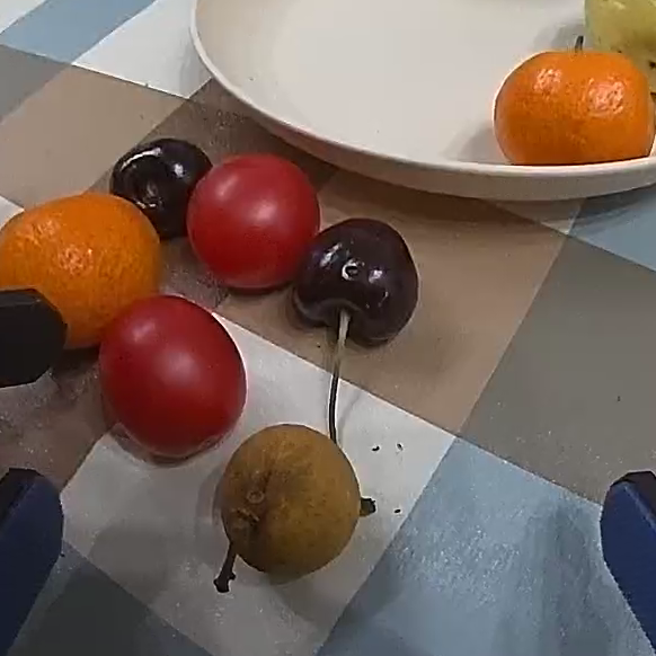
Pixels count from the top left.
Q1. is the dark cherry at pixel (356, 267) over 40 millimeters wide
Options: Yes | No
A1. No

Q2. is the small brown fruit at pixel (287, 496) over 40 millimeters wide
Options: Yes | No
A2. No

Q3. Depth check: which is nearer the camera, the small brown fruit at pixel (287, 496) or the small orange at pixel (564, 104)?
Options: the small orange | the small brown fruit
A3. the small brown fruit

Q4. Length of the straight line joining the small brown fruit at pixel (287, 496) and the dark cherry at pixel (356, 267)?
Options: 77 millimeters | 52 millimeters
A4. 52 millimeters

